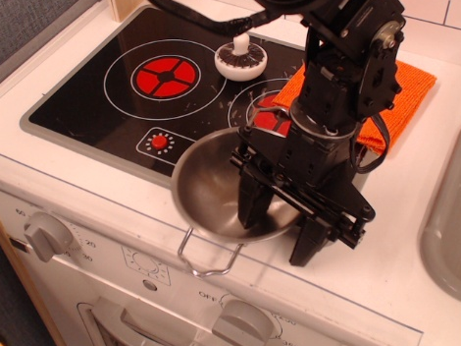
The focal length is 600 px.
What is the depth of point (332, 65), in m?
0.322
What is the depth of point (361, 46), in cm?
28.9
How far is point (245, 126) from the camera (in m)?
0.391
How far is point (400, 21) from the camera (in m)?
0.299
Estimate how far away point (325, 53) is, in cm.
32.9
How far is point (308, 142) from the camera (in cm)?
34.7
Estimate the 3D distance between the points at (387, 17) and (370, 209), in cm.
12.5
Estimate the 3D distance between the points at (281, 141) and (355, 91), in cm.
8.1
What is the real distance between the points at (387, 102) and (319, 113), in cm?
4.1
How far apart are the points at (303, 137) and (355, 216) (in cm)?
5.7
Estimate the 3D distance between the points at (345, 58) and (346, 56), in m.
0.002
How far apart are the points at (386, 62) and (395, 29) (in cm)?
1.7
